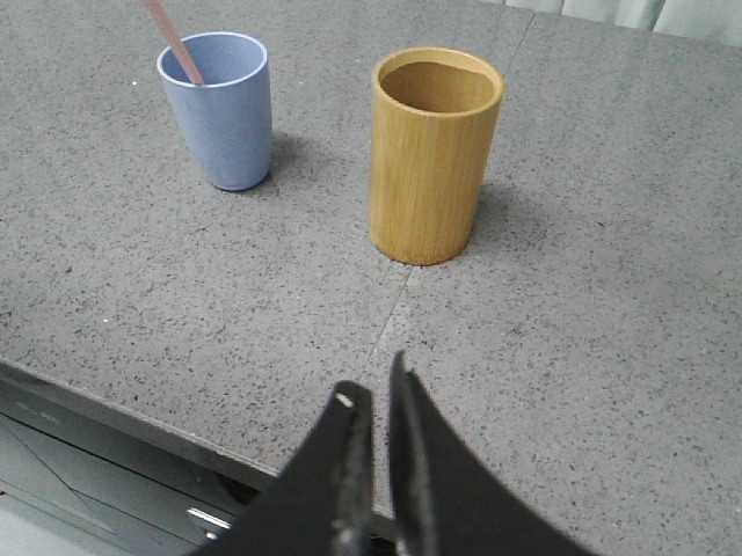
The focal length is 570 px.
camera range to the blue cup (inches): 16.2
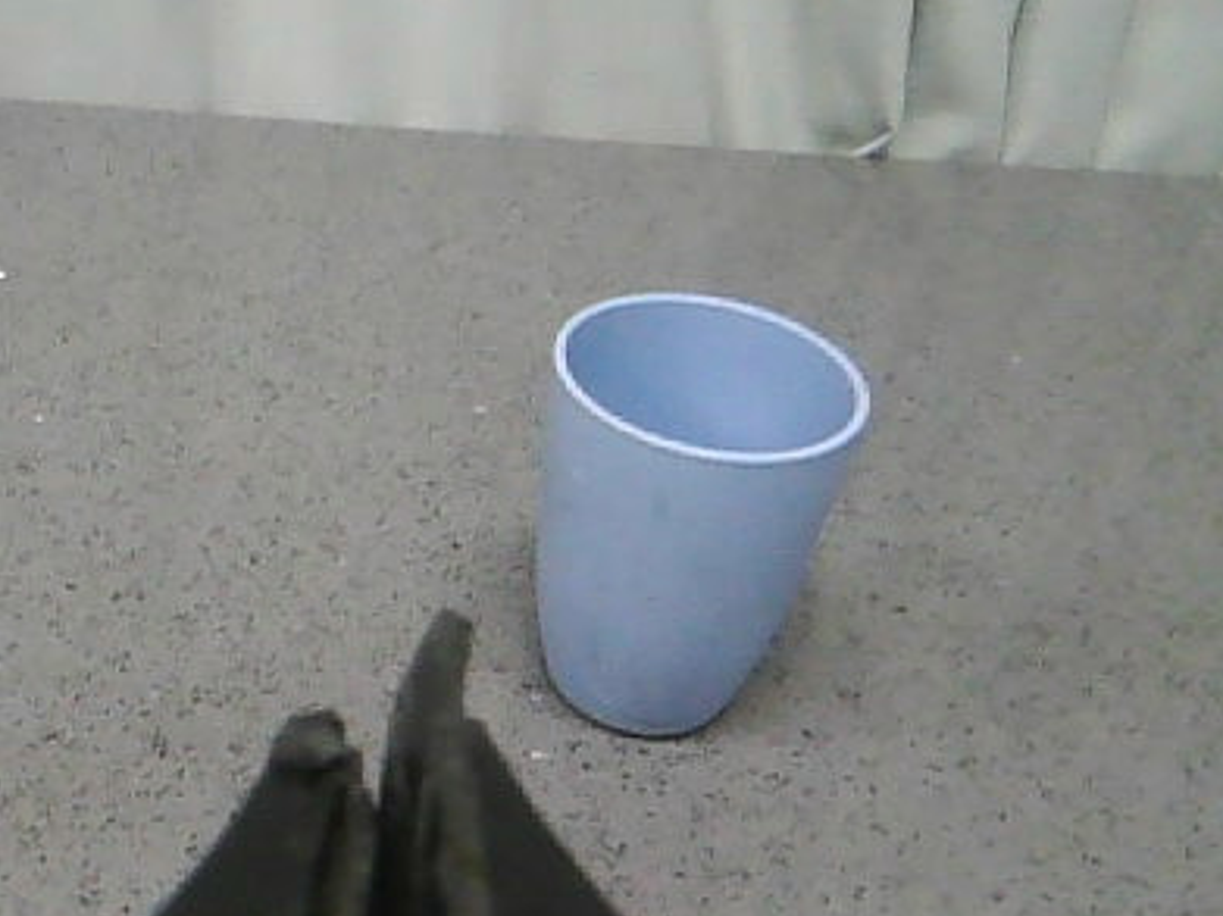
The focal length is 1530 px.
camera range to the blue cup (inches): 16.9
